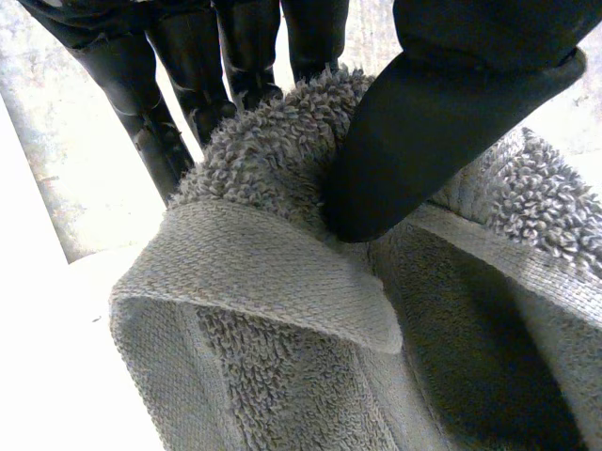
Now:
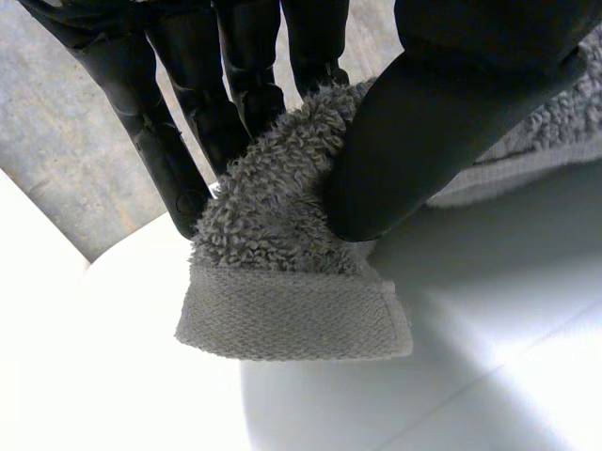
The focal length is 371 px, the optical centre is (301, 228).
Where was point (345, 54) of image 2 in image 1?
hidden
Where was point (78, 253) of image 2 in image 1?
[61, 250]
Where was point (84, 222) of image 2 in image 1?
[77, 223]
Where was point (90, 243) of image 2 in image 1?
[75, 244]
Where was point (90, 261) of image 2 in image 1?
[70, 261]
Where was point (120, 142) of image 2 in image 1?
[140, 166]
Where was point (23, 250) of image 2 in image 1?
[12, 236]
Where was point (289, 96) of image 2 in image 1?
hidden
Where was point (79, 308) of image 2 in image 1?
[40, 311]
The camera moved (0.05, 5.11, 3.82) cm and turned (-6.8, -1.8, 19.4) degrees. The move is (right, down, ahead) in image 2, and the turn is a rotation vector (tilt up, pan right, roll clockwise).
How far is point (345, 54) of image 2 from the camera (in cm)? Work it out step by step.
Match in image 1: hidden, so can't triangulate
Depth by eye ≈ 60.1 cm
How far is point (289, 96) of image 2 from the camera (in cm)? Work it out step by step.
Match in image 1: hidden, so can't triangulate
Depth by eye ≈ 60.1 cm
